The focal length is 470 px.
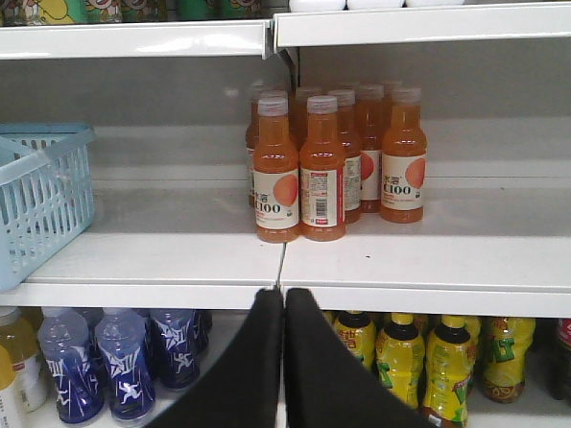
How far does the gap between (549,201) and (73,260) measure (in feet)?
2.405

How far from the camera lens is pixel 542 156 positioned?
82.7 cm

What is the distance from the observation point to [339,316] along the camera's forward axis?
71.3cm

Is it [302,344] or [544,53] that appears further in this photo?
[544,53]

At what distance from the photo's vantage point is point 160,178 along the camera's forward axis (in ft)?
2.956

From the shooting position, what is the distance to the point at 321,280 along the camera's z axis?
0.577 metres

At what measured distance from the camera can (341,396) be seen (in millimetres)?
72

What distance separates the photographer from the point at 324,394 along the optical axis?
7.2 centimetres

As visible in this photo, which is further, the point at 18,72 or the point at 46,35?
the point at 18,72

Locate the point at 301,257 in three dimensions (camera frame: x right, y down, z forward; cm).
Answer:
(2.1, 5.8, 63.2)

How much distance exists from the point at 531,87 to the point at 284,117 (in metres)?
0.451

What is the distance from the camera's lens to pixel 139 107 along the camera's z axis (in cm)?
86.2

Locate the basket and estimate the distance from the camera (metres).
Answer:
(34, 210), 0.595 metres

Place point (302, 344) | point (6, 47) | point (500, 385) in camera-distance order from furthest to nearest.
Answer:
1. point (500, 385)
2. point (6, 47)
3. point (302, 344)

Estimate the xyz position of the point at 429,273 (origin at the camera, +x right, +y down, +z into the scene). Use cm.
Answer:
(17.5, 7.2, 58.4)

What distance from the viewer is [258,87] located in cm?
82.2

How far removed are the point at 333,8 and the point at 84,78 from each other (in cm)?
52.1

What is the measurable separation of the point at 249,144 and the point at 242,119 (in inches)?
4.61
